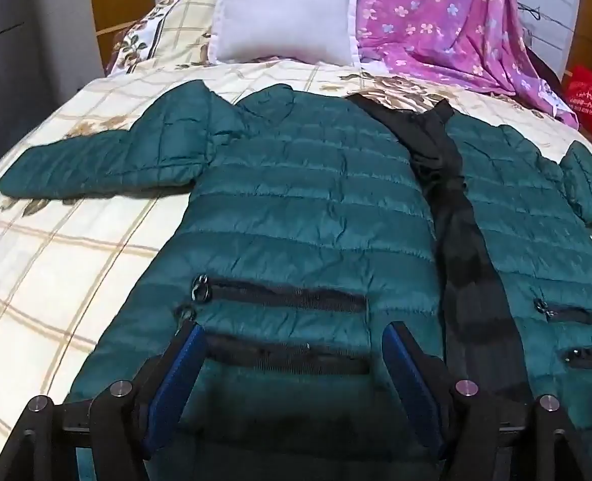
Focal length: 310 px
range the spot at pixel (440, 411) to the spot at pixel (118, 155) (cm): 35.6
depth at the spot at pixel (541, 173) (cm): 30.5
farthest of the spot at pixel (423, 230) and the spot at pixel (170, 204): spot at pixel (170, 204)
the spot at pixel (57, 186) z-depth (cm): 29.4
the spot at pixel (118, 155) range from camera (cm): 29.5
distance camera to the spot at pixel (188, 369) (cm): 9.0
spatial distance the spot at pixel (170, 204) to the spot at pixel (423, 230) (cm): 23.5
